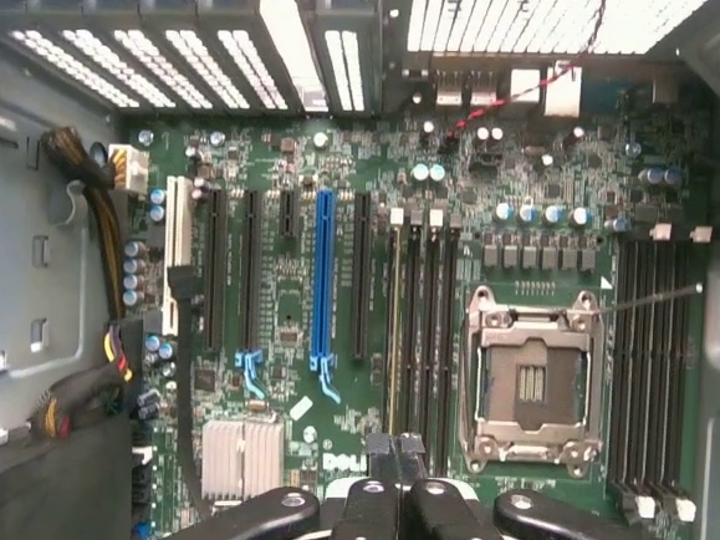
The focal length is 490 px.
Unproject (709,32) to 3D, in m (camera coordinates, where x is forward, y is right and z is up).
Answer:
(0.203, 0.143, 0.097)

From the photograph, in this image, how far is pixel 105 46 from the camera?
0.20 meters

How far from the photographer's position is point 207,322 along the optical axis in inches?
10.58

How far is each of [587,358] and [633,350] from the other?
2.7 centimetres

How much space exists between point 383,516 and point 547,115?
0.695 feet

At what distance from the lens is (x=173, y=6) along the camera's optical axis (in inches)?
6.65

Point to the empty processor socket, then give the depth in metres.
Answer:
(534, 378), 0.266 metres

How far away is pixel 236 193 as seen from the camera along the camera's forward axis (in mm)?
278

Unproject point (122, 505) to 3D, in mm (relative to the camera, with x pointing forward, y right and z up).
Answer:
(245, -122, -121)

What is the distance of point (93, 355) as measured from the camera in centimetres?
26.3

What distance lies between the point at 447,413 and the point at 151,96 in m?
0.23

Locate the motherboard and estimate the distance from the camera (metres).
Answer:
(284, 304), 0.276 metres

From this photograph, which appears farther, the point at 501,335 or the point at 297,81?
the point at 501,335

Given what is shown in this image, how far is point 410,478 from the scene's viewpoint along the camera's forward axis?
0.404 ft

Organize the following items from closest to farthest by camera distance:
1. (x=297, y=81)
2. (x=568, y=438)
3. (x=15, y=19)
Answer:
(x=15, y=19), (x=297, y=81), (x=568, y=438)

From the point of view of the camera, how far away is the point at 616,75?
0.817 feet

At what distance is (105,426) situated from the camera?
0.23 m

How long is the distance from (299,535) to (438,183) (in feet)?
0.69

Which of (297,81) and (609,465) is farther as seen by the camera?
(609,465)
